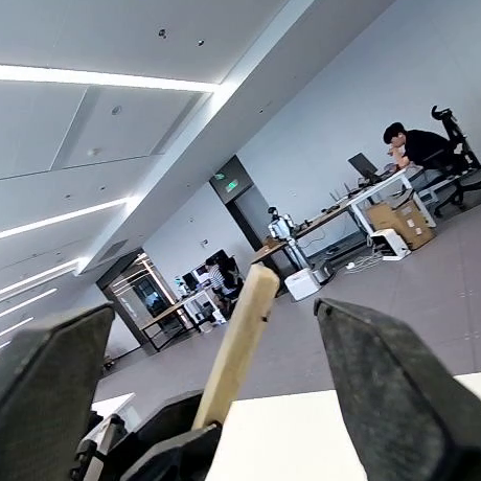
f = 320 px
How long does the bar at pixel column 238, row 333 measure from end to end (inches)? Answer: Estimated 3.9 in.
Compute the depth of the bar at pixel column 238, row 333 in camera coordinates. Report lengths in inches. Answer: 7.0 in or so.
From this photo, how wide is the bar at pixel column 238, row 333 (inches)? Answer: Just about 0.8 in.
